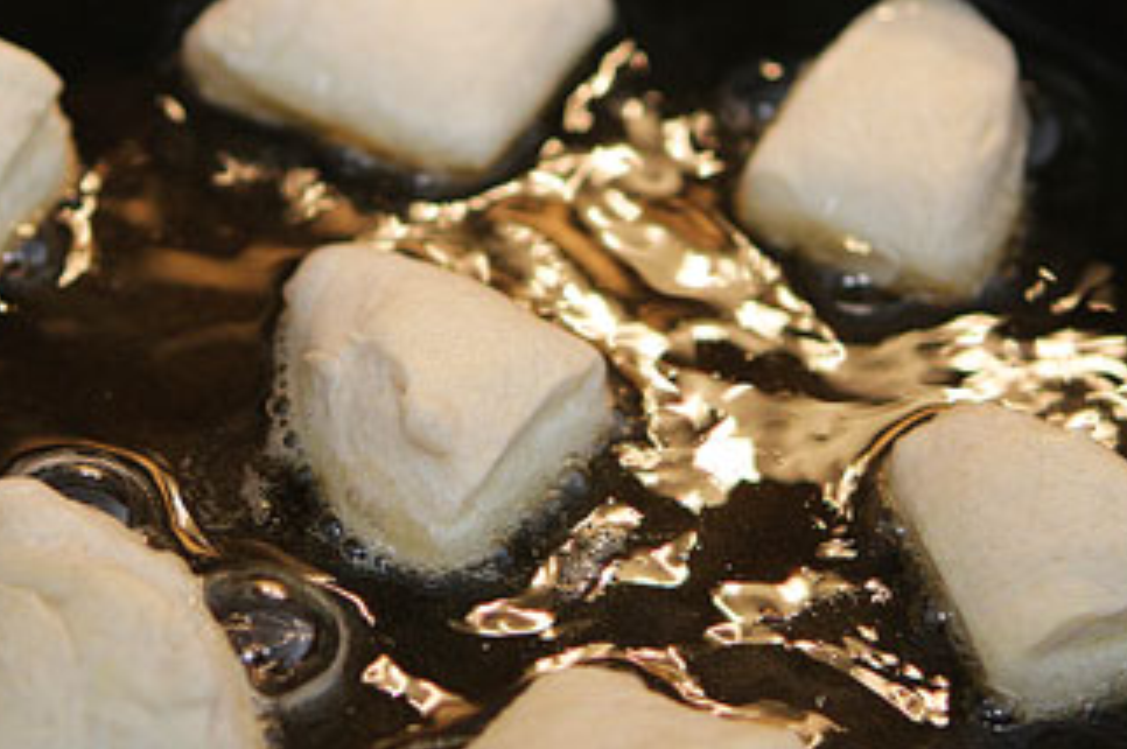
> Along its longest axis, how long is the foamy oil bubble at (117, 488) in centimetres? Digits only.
2.3
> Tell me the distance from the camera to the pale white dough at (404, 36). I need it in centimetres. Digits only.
38.0
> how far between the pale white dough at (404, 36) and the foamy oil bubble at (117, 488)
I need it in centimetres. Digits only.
6.9
